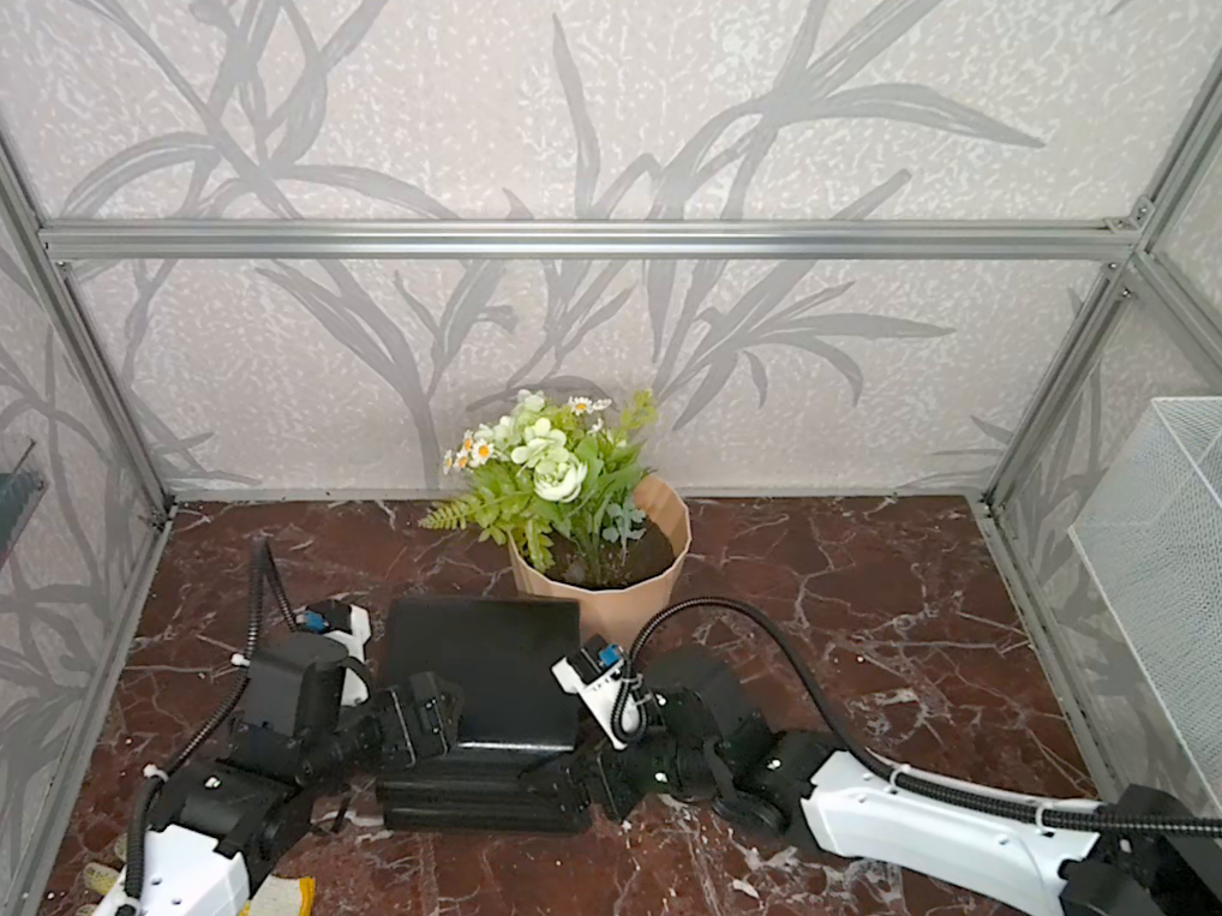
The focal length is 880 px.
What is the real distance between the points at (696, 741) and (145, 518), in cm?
92.0
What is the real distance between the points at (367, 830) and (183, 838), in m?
0.410
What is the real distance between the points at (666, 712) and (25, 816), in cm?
74.0
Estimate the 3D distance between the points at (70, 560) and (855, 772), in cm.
92.6
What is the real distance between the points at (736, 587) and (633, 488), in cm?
22.5
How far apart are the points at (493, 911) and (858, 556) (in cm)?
65.9
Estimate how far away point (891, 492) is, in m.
1.259
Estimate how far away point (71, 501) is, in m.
1.071
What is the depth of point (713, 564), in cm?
116.1
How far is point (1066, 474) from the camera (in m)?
1.142
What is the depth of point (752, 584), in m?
1.135
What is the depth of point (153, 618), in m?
1.109
